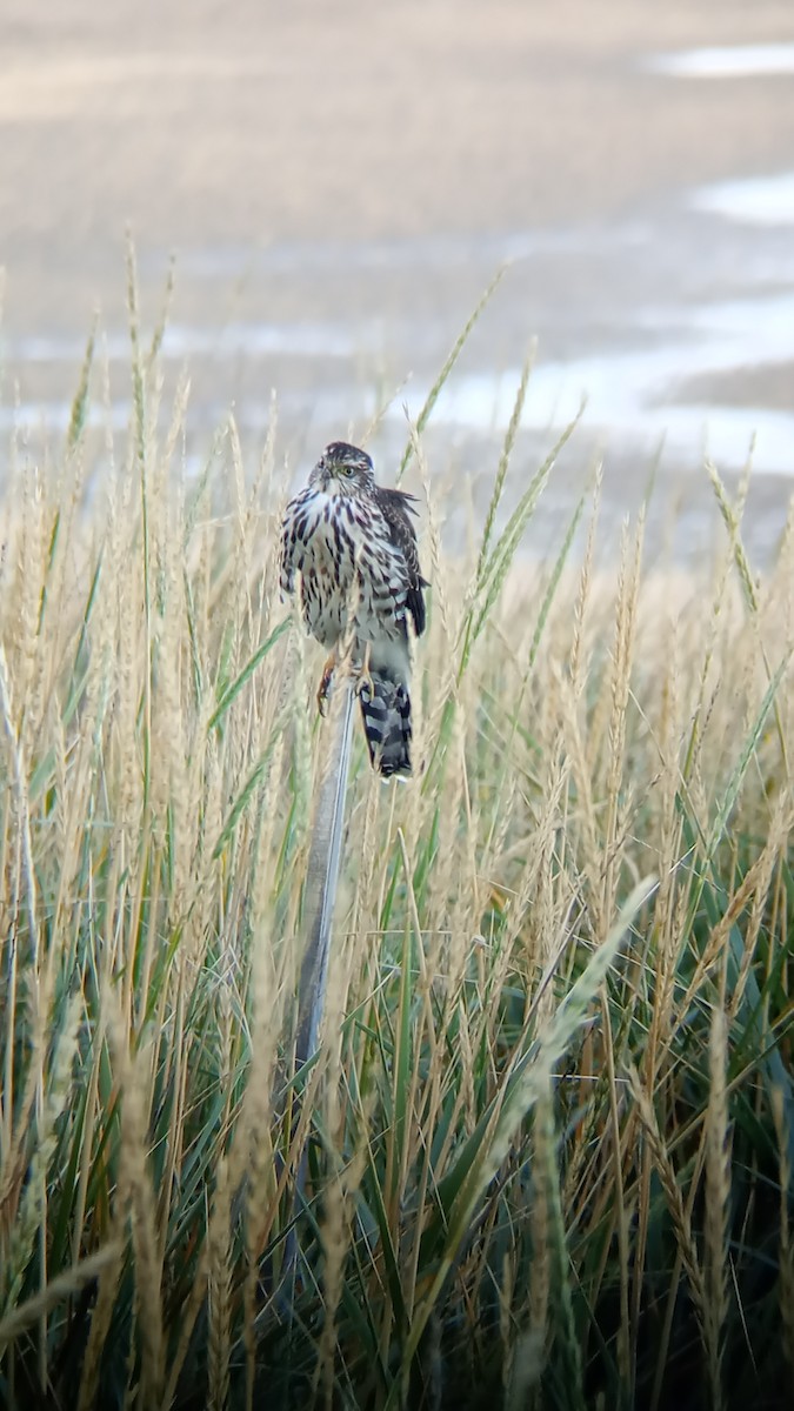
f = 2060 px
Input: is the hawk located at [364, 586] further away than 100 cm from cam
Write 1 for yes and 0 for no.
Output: 1
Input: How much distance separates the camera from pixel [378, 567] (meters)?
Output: Roughly 1.958 m.
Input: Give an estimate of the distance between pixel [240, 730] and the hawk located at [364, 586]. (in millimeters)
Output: Estimated: 243 mm.
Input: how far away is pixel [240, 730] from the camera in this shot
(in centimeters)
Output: Pixel [240, 730] sits about 209.1 cm away.
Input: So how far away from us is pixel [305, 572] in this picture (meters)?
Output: About 1.949 m from the camera.
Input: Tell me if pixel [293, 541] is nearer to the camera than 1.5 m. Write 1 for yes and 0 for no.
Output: 0
